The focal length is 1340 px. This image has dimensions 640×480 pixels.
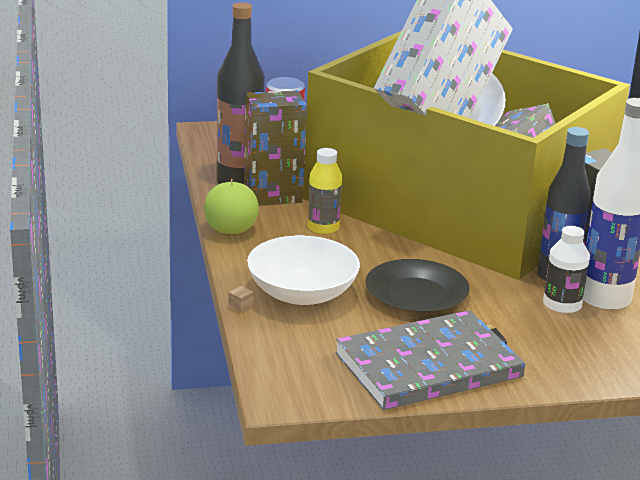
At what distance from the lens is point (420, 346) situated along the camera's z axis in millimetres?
1757

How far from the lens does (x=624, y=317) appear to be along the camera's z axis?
1.887 m

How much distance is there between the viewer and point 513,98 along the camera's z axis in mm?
2200

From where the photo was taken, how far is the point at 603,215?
72.76 inches

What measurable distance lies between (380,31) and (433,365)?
0.919m

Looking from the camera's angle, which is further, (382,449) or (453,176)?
(382,449)

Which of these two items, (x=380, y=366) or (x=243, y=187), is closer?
(x=380, y=366)

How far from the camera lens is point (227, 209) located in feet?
6.584

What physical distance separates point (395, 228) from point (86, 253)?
1349 mm

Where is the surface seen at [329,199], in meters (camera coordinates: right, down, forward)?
(0.014, -0.062, 2.043)

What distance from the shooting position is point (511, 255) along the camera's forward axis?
77.13 inches

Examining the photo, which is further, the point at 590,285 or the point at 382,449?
the point at 382,449

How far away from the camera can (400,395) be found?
5.461ft

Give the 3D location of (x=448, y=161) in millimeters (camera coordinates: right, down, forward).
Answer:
(189, -115, 1967)

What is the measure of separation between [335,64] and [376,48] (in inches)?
4.42

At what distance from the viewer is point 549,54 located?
2.544 metres

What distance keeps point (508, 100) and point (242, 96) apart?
0.443 metres
